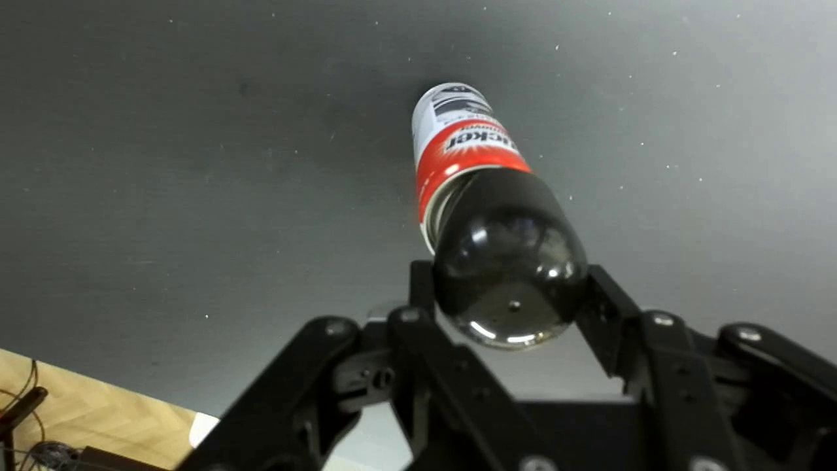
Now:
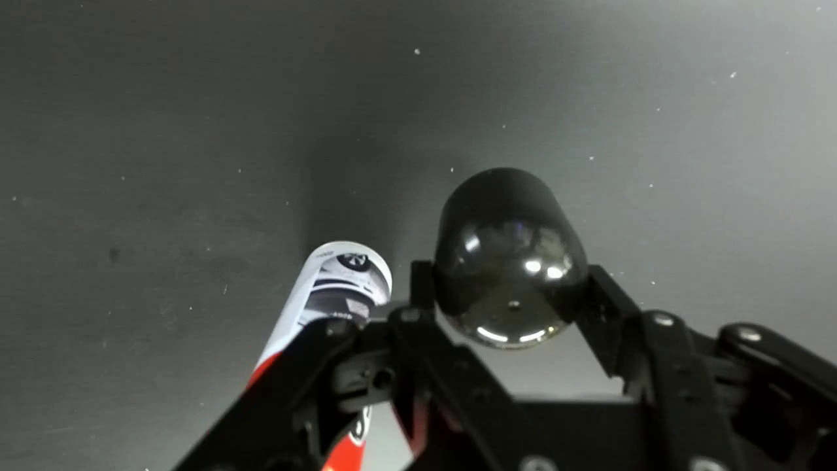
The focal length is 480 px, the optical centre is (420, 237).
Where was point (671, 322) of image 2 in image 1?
on the gripper
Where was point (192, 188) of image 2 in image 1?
[330, 33]
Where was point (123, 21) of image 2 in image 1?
out of view
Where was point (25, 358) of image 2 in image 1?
[131, 184]
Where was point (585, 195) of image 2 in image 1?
[661, 87]
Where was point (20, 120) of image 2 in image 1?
out of view
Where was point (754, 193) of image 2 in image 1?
[800, 106]
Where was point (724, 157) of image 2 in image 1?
[781, 68]
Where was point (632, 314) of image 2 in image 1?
on the gripper
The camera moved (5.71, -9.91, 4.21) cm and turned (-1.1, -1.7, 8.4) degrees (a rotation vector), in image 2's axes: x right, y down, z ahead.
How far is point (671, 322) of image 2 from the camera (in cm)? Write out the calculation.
In image 1: it moves with the camera, so can't triangulate
Depth by eye ≈ 12.3 cm
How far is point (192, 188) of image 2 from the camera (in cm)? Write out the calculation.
In image 1: (330, 33)
Lens distortion: small
With the camera's turn undone = (330, 33) rotated by (1.1, 1.7, -8.4) degrees = (314, 38)
Disparity in y = 38 - 188 = -150 px
Pixels from centre = 38 - 237 = -199 px
Depth = (focal length × move down - pixels from centre × move ahead) / disparity = (480 × (-9.91) - (-199) × 4.21) / (-150) = (-4756.8 - (-837.79)) / (-150) = -3919.01 / (-150) = 26.1 cm
